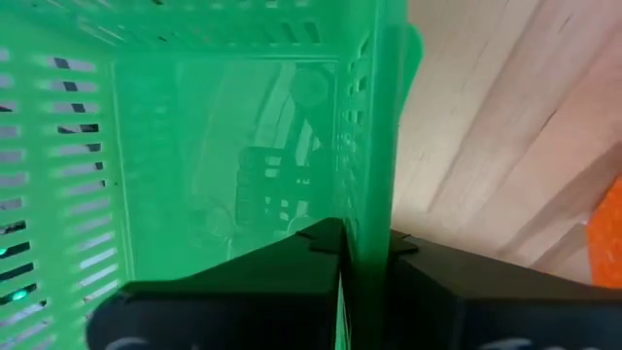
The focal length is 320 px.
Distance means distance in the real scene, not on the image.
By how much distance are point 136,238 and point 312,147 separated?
140 mm

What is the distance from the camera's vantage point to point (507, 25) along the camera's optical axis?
12.4 centimetres

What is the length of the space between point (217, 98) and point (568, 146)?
177 mm

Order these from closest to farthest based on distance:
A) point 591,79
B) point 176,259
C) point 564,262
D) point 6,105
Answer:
point 591,79 < point 6,105 < point 564,262 < point 176,259

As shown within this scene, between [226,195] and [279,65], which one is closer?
[279,65]

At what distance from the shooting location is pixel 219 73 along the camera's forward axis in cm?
17.2

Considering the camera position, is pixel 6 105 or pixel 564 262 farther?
pixel 564 262

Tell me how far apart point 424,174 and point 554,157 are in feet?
0.196

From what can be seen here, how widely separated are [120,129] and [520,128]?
0.730 ft

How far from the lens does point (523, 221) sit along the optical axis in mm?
172

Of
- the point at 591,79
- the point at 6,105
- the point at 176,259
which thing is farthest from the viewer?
the point at 176,259

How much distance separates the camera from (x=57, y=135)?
0.556ft

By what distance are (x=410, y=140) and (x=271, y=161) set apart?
0.077 meters

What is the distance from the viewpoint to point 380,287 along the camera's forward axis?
0.227 feet

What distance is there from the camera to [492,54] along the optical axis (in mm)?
132

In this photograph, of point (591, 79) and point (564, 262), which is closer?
point (591, 79)

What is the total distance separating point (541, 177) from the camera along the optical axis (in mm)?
155

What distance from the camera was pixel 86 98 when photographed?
7.09 inches

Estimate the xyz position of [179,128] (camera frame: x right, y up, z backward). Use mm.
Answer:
(-81, 30, -188)

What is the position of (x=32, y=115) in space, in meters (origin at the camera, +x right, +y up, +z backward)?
(-0.143, 0.032, -0.159)

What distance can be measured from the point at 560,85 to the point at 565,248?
3.78 inches

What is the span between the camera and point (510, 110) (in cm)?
14.2

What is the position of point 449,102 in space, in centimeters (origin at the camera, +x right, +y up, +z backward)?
(6.4, 3.6, -14.8)
